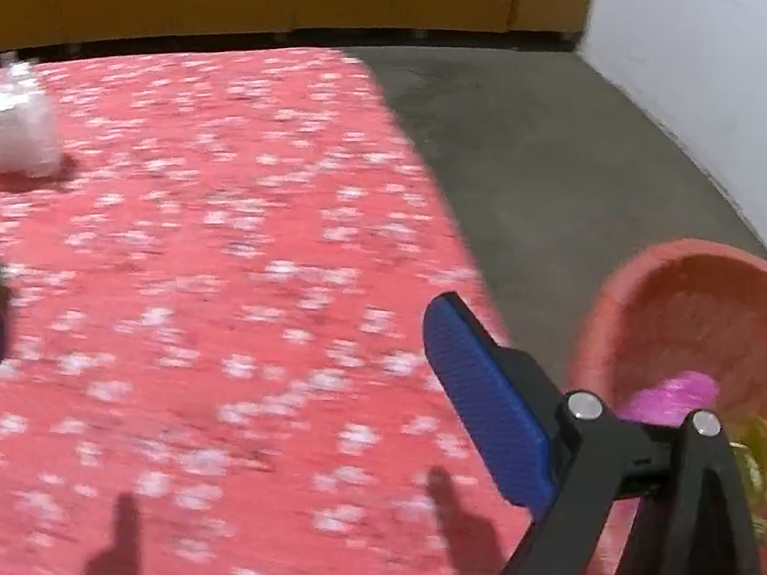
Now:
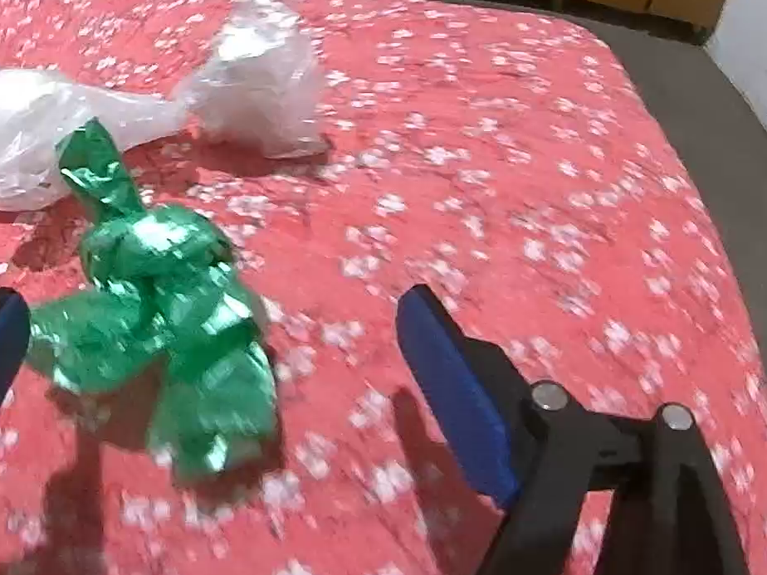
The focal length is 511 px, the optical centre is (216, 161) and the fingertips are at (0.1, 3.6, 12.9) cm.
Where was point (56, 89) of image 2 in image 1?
out of view
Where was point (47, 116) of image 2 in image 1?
out of view
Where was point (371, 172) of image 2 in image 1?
[102, 181]
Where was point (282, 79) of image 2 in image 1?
[25, 123]
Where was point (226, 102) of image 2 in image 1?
out of view
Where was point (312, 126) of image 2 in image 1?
[52, 152]
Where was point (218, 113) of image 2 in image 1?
out of view
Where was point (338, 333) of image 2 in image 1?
[54, 277]
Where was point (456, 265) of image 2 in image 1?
[150, 232]
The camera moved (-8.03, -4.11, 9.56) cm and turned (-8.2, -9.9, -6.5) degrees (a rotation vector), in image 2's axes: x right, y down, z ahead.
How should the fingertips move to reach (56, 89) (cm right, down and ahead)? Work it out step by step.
In image 1: out of view, so can't triangulate
Depth ≈ 19.0 cm
Right of the camera ≈ -6.2 cm
Down from the camera ≈ -2.8 cm
From the fingertips = (right, down, depth) − fingertips = (-6.2, -2.8, 19.0) − (0.1, 3.6, 12.9) = (-6.3, -6.4, 6.1) cm
Would closing now pinch that exact spot? no
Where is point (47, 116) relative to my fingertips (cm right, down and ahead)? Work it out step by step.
In image 1: out of view, so can't triangulate
Depth ≈ 18.4 cm
Right of the camera ≈ -6.3 cm
Down from the camera ≈ -1.7 cm
From the fingertips = (right, down, depth) − fingertips = (-6.3, -1.7, 18.4) − (0.1, 3.6, 12.9) = (-6.4, -5.3, 5.5) cm
Would closing now pinch that exact spot? no
